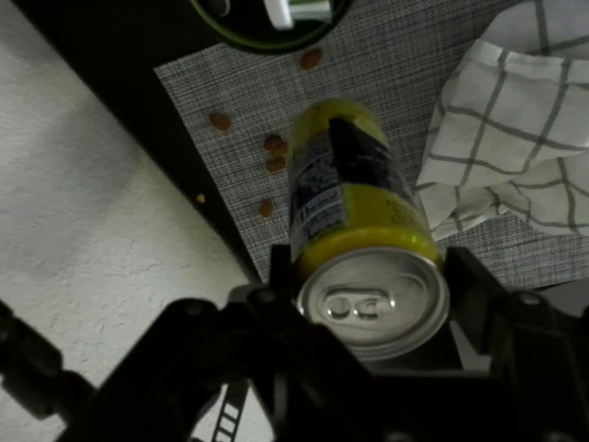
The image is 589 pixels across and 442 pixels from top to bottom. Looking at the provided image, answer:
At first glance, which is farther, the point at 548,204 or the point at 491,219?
the point at 491,219

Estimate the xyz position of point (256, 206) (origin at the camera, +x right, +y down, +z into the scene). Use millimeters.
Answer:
(-36, -13, 418)

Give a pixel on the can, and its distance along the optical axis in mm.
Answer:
[373,209], 153 mm

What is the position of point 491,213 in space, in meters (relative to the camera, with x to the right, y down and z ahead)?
(0.174, -0.007, 0.401)

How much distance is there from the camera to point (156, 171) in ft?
1.28

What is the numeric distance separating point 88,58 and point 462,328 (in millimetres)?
325

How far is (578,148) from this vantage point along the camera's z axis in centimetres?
27.9

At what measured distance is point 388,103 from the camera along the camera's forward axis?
355mm

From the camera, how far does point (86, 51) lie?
33.5 centimetres

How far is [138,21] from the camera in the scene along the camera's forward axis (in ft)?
1.06

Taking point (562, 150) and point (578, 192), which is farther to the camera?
point (578, 192)

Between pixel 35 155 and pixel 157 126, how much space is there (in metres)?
0.11

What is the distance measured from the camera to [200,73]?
0.34m

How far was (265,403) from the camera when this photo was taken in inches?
4.52

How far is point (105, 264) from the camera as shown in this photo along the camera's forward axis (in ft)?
0.97

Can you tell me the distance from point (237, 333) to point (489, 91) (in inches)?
9.78

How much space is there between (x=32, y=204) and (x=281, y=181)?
0.658 feet

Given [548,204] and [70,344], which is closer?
[70,344]
